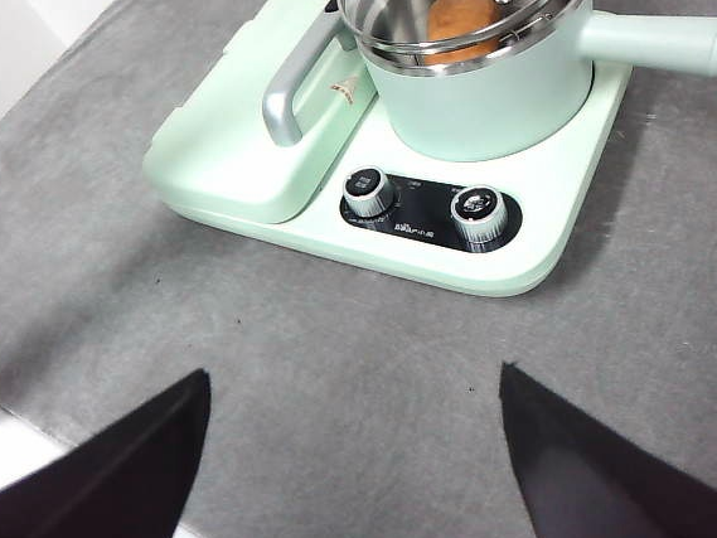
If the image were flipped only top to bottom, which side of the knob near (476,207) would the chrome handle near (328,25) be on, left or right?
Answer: left
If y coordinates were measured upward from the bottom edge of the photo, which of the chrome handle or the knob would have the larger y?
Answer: the chrome handle
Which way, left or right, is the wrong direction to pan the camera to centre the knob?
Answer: left
